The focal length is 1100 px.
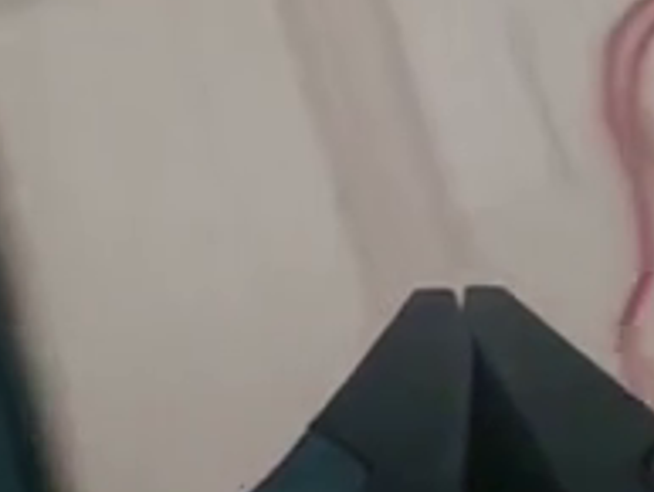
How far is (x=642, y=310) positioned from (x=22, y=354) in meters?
0.133

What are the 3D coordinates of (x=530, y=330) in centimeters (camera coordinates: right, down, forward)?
(1.8, 0.7, 9.8)

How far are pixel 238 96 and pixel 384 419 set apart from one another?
6.81 inches

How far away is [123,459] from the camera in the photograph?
235 mm

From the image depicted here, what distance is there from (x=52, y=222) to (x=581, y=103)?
119 mm

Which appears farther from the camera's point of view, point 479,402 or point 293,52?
point 293,52

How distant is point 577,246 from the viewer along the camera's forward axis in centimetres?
24.2

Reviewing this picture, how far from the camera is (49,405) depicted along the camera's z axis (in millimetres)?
236

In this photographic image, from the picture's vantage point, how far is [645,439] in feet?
0.250

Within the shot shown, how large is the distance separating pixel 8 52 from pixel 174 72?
3.7 cm

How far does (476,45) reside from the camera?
9.70 inches

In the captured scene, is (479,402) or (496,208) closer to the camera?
(479,402)

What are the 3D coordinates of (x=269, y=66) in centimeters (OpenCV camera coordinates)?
(-1.3, -4.0, 24.5)

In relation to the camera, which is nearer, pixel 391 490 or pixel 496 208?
pixel 391 490

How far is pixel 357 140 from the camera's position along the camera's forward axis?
24.3 cm

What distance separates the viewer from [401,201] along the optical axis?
242mm

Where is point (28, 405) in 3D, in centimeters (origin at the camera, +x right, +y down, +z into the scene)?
(-6.2, 3.3, 23.6)

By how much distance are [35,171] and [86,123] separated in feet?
0.049

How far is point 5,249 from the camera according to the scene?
239 millimetres

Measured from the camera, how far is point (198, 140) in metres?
0.243

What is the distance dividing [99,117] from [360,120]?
5.7cm
